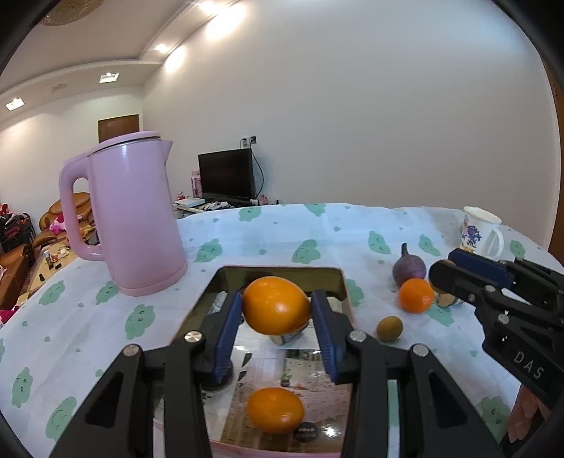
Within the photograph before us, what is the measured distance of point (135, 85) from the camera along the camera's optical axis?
2.715m

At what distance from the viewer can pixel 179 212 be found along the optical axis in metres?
2.229

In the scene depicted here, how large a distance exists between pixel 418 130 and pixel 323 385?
1381 mm

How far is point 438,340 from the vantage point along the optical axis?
0.555ft

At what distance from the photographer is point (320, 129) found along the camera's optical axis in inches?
52.85

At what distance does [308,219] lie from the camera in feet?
1.354

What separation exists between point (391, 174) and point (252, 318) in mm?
1362

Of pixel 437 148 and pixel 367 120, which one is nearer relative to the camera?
pixel 437 148

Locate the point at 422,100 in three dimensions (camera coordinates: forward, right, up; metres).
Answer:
(0.851, 0.869, 0.835)

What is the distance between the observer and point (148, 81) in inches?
103.10

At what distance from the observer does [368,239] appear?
1.281ft

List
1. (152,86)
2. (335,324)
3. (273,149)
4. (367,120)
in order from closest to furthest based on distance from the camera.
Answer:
(335,324)
(367,120)
(273,149)
(152,86)

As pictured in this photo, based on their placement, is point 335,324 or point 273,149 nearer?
point 335,324

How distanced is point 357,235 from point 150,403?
407mm

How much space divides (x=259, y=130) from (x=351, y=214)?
155.3 centimetres

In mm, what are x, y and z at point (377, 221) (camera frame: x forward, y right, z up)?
(408, 208, 41)

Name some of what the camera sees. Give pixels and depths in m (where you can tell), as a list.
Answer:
- pink tray (282,273)
- tall pink kettle (138,218): 0.245 m
- large orange (277,305): 0.108 m
- small tangerine (416,295): 0.206 m
- table (317,229): 0.404 m

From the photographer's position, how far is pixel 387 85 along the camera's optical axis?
0.944 metres
